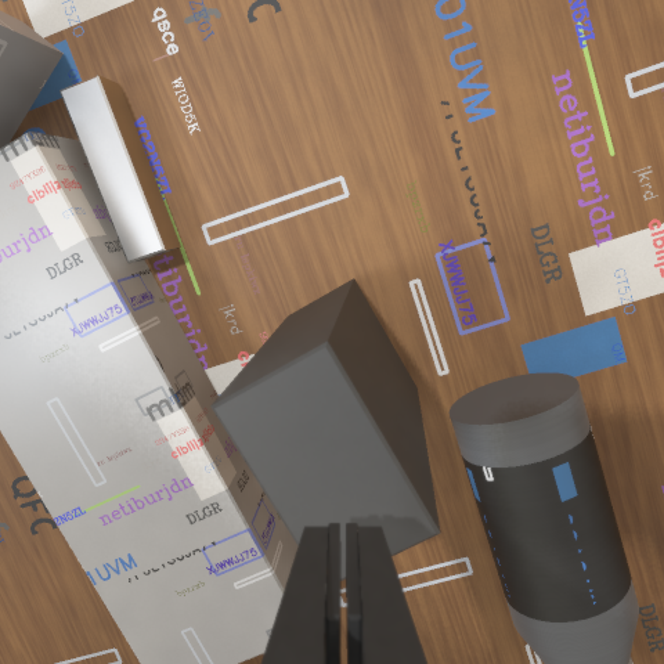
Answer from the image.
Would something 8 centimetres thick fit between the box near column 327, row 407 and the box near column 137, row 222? No.
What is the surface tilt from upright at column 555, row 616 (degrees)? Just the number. 68
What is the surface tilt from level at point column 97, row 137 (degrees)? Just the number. 0
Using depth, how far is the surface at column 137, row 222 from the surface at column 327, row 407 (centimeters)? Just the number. 12
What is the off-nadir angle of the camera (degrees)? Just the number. 12
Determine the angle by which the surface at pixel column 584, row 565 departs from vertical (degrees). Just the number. 76
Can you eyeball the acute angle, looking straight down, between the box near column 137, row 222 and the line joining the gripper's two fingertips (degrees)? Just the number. 72
